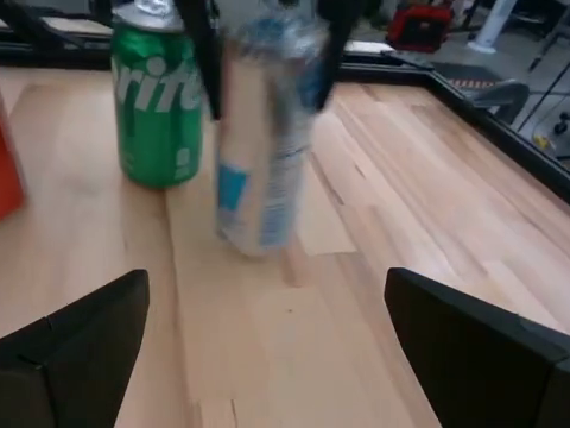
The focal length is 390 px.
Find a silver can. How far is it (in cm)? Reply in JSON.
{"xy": [271, 51], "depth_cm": 16.4}
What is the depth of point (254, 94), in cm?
17.7
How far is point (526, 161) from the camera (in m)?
0.416
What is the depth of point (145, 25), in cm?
22.0
